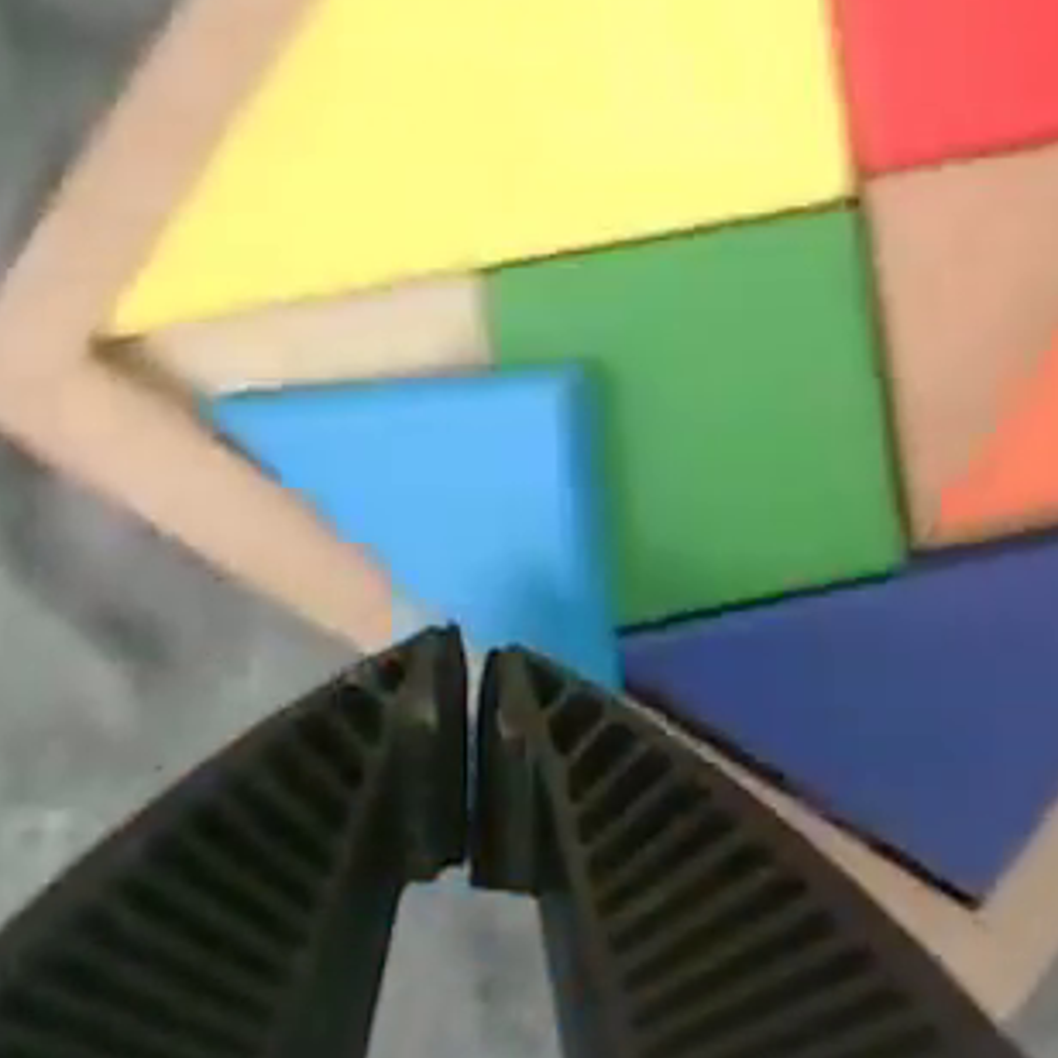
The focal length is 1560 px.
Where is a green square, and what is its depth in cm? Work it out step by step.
Pixel: (712, 400)
Edges: (667, 238), (738, 603)
Size in the image = √((738 - 667)² + (603 - 238)²) = 372 px
Physical size ≈ 3.7 cm
Distance = focal length × physical size / size in the image = 1560 × 3.7 / 372 = 15.5 cm
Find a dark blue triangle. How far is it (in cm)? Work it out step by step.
Pixel: (973, 674)
Edges: (931, 555), (1010, 865)
Size in the image = √((1010 - 931)² + (865 - 555)²) = 320 px
Physical size ≈ 3.4 cm
Distance = focal length × physical size / size in the image = 1560 × 3.4 / 320 = 16.6 cm
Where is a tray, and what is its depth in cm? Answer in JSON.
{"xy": [190, 125], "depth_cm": 14.6}
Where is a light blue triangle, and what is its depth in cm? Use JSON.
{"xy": [437, 503], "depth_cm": 15.0}
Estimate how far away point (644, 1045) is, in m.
0.086
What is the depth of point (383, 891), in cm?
10.9
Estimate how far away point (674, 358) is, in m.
0.153
